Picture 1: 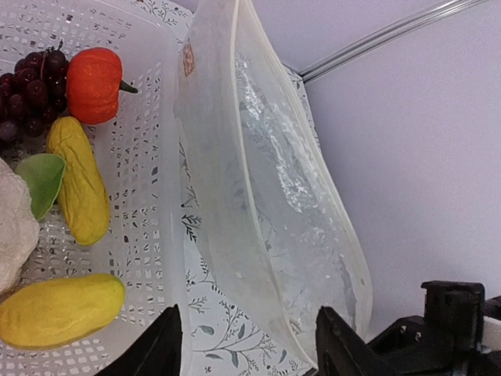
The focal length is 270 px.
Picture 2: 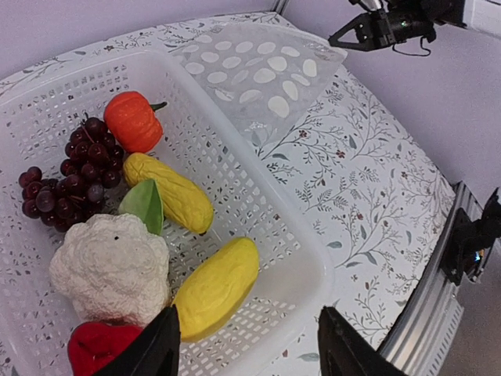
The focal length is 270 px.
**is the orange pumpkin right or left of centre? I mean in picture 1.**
Left.

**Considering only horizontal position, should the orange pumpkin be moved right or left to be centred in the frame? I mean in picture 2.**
Right.

